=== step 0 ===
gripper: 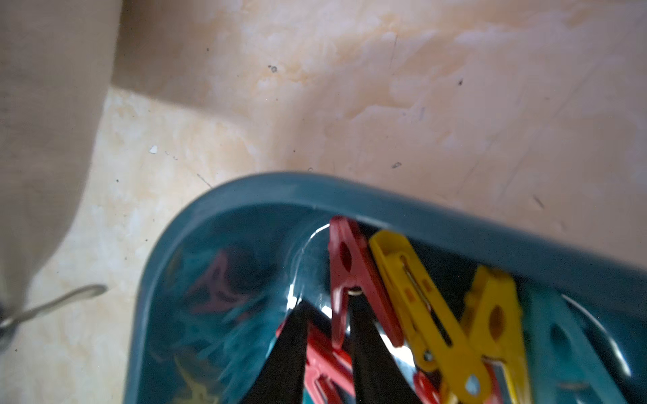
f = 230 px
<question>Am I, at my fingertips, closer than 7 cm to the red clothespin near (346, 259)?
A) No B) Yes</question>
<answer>B) Yes</answer>
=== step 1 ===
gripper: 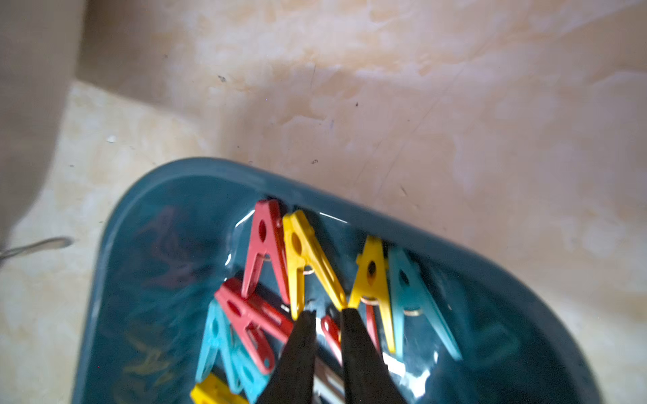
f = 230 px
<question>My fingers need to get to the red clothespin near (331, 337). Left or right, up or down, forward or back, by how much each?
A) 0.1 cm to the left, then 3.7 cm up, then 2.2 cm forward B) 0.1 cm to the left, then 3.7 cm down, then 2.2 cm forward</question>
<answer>B) 0.1 cm to the left, then 3.7 cm down, then 2.2 cm forward</answer>
